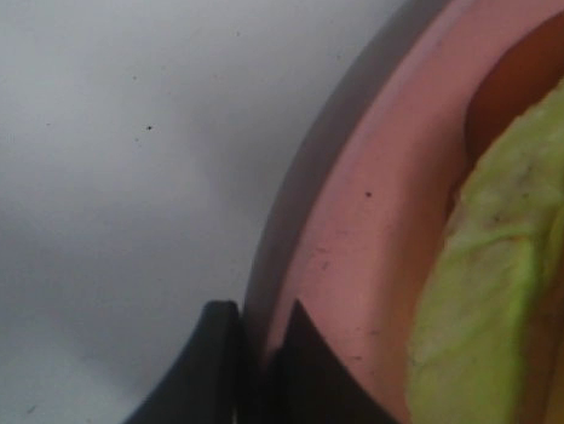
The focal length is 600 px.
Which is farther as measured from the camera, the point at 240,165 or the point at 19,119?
the point at 240,165

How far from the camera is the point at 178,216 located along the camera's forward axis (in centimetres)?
24.1

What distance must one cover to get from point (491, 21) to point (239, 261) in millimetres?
171

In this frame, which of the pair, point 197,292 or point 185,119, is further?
point 197,292

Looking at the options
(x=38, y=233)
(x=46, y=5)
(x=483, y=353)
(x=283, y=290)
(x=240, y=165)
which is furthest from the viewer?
(x=240, y=165)

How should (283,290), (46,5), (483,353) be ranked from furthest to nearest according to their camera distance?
(46,5) > (483,353) > (283,290)

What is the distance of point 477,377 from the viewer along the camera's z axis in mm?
121

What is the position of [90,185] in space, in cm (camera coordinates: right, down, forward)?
(-7.1, -1.0, 21.9)

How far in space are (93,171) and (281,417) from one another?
15.2 centimetres

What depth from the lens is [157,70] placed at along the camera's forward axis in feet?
0.70

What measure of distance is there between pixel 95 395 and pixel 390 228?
18.2 cm

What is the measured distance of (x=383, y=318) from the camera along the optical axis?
0.13 metres

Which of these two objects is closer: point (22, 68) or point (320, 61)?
point (22, 68)

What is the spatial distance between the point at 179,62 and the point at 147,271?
8.6cm

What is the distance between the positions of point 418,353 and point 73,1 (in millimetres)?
151

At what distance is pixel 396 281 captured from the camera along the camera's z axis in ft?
0.43

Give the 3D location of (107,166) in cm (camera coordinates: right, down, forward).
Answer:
(-6.4, -1.7, 21.9)

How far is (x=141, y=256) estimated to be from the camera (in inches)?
9.47

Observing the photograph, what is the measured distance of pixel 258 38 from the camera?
0.743 feet

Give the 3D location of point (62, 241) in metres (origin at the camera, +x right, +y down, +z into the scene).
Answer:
(-0.082, 0.011, 0.223)

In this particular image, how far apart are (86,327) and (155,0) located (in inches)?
5.12

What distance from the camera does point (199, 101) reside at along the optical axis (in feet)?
0.74

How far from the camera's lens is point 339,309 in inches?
5.05
